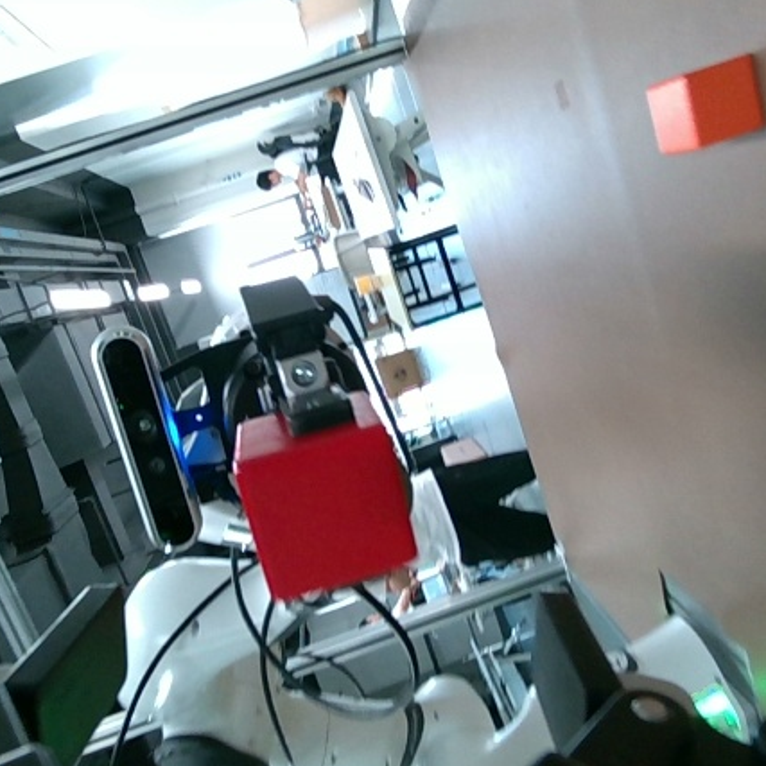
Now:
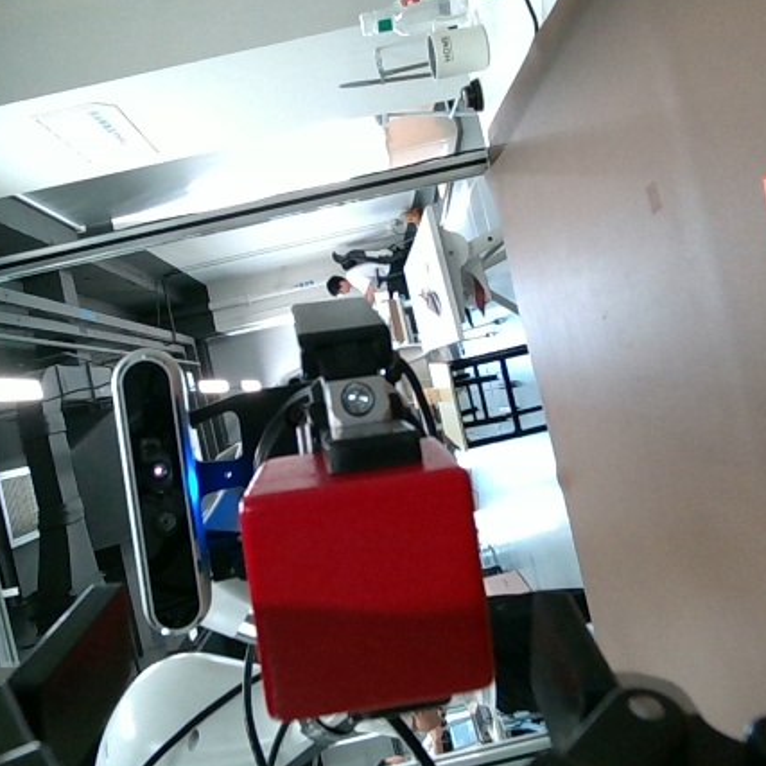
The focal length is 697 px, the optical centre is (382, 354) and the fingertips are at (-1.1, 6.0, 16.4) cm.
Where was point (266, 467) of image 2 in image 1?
[242, 431]
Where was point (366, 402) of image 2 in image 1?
[311, 375]
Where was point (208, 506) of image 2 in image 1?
[187, 445]
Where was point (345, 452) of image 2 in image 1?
[301, 422]
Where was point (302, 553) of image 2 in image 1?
[283, 494]
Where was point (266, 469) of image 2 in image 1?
[243, 433]
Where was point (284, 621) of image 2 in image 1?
[273, 543]
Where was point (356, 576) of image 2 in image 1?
[325, 505]
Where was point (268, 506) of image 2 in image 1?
[252, 468]
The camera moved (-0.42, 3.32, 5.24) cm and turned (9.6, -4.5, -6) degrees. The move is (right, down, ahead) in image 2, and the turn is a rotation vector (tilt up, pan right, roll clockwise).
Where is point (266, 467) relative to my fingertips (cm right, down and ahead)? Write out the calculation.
Same point in image 1: (242, 431)
Lens distortion: small
With the camera's turn undone = (242, 431) rotated by (-9.6, 4.5, 6) degrees = (281, 538)
Shift in y = 538 - 467 = 71 px
Pixels from centre = 538 - 354 = 184 px
Depth = (focal length × move down - pixels from centre × move ahead) / shift = (697 × 3.32 - 184 × 5.24) / 71 = (2314.04 - 964.16) / 71 = 1349.88 / 71 = 19.0 cm
Right of the camera = (x - centre x) × depth / focal length = (266 - 382) × 19.0 / 697 = -3.2 cm
Down from the camera = (y - centre y) × depth / focal length = (467 - 354) × 19.0 / 697 = 3.1 cm
Offset = (right, down, depth) - fingertips = (-3.2, 3.1, 19.0) - (-1.1, 6.0, 16.4) = (-2.1, -2.9, 2.6) cm
Between the fingers? no
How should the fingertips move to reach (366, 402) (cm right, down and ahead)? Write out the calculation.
Same point in image 1: (311, 375)
Lens distortion: small
With the camera's turn undone = (311, 375) rotated by (-9.6, 4.5, 6) degrees = (357, 488)
Shift in y = 488 - 402 = 86 px
Pixels from centre = 488 - 354 = 134 px
Depth = (focal length × move down - pixels from centre × move ahead) / shift = (697 × 3.32 - 134 × 5.24) / 86 = (2314.04 - 702.16) / 86 = 1611.88 / 86 = 18.7 cm
Right of the camera = (x - centre x) × depth / focal length = (366 - 382) × 18.7 / 697 = -0.4 cm
Down from the camera = (y - centre y) × depth / focal length = (402 - 354) × 18.7 / 697 = 1.3 cm
Offset = (right, down, depth) - fingertips = (-0.4, 1.3, 18.7) - (-1.1, 6.0, 16.4) = (0.7, -4.7, 2.3) cm
Between the fingers? no
